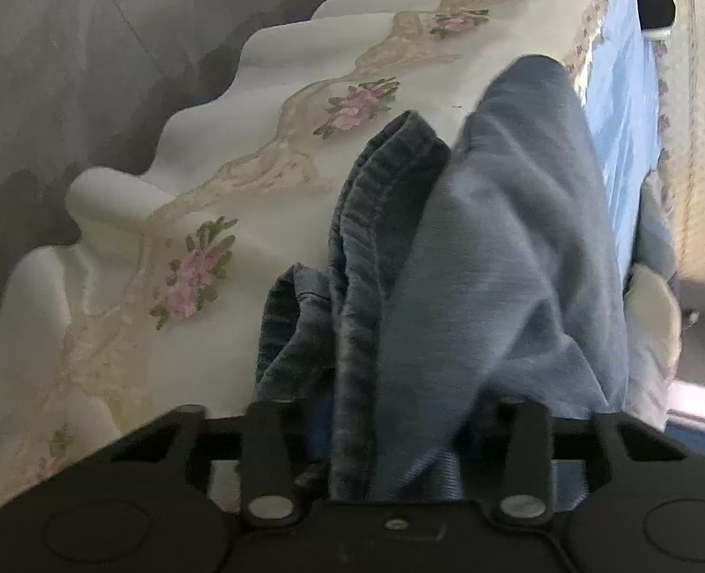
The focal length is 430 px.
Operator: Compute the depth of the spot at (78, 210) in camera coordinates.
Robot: 373 millimeters
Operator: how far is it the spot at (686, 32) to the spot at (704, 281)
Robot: 1288 millimeters
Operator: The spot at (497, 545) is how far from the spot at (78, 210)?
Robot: 461 millimeters
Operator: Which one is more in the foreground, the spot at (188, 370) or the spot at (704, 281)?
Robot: The spot at (188, 370)
